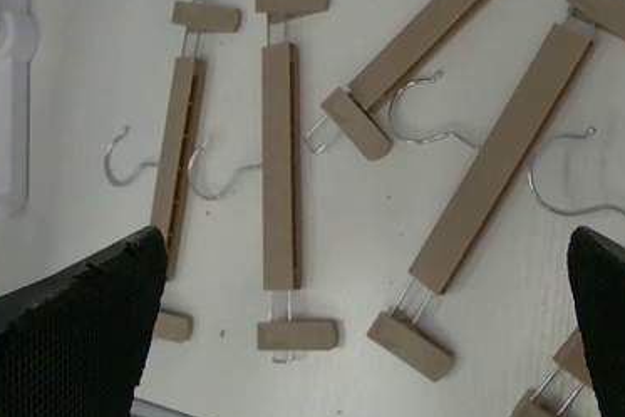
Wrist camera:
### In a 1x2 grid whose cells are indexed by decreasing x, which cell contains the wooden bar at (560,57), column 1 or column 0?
column 0

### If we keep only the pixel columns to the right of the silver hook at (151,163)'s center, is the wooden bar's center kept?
yes

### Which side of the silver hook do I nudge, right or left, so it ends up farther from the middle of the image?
right

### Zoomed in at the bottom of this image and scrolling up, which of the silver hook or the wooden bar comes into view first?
the silver hook

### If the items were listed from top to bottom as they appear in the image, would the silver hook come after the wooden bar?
yes

